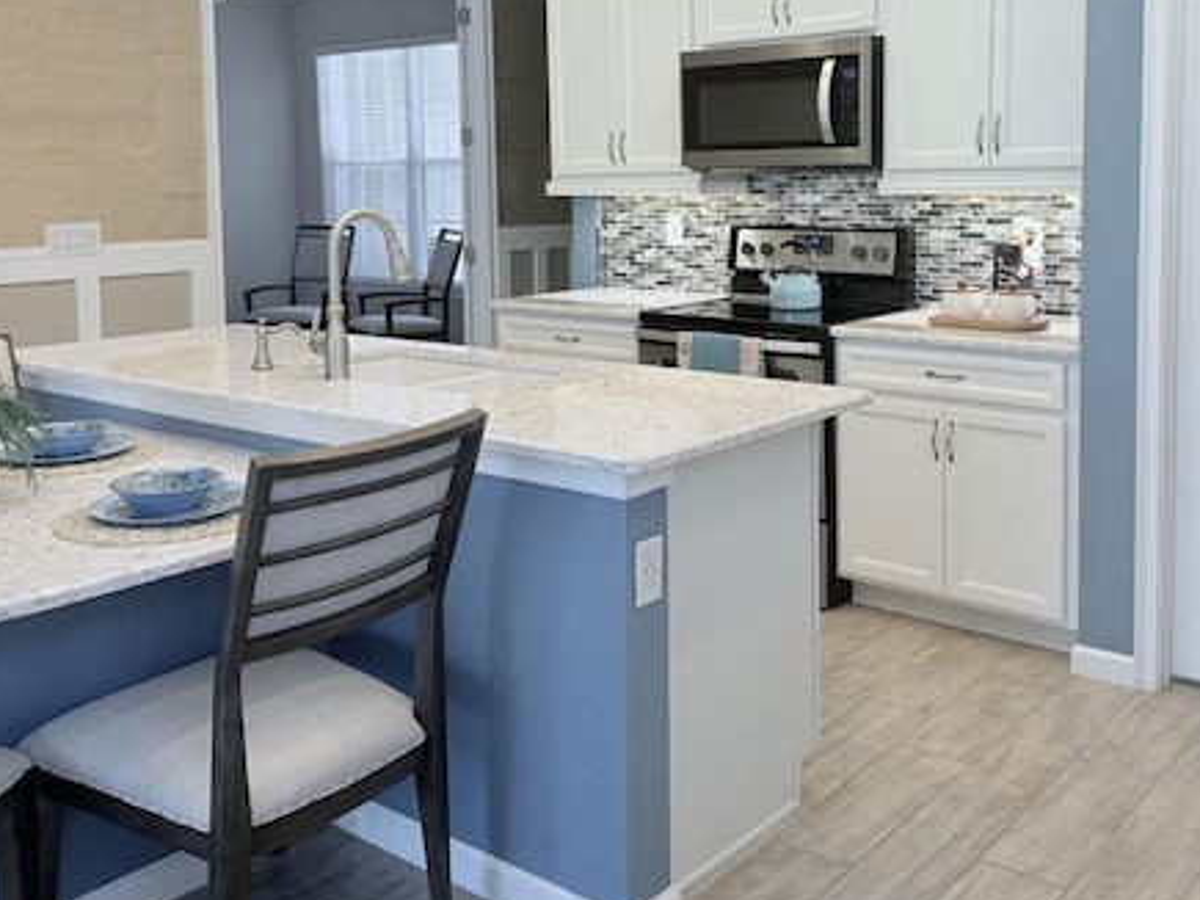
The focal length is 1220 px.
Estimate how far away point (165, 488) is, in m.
2.105
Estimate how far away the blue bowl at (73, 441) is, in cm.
252.0
